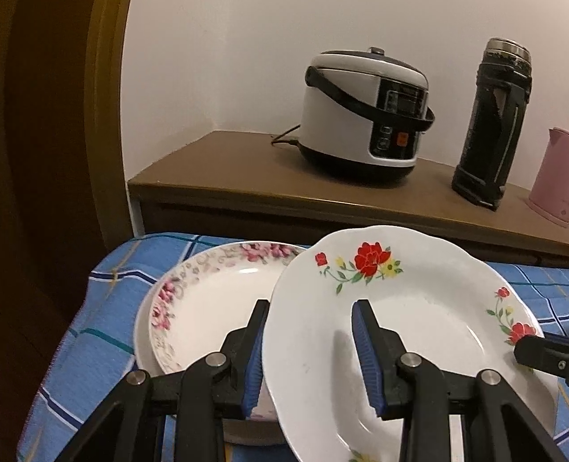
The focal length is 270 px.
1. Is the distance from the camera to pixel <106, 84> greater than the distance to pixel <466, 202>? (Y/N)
N
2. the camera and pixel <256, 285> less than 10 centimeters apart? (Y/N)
N
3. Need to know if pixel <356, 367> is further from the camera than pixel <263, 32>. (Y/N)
N
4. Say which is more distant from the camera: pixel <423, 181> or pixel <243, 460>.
pixel <423, 181>
